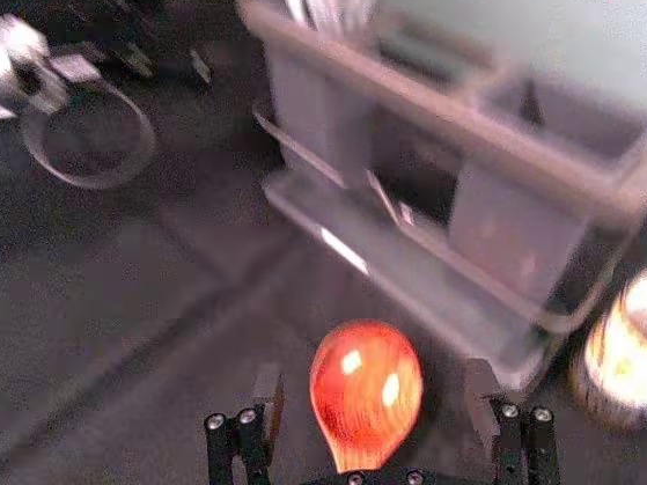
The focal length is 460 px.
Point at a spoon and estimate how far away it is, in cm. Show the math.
Position in the image: (365, 372)
Opposite edges: (311, 401), (421, 387)
Size in pixels = sqrt((421 - 311)^2 + (401 - 387)^2) = 111 px
Real size ≈ 6.1 cm
Depth = focal length * real size / size in pixels = 460 * 6.1 / 111 = 25.3 cm
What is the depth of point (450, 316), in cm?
29.6
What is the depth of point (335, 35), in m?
0.23
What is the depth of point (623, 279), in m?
0.33
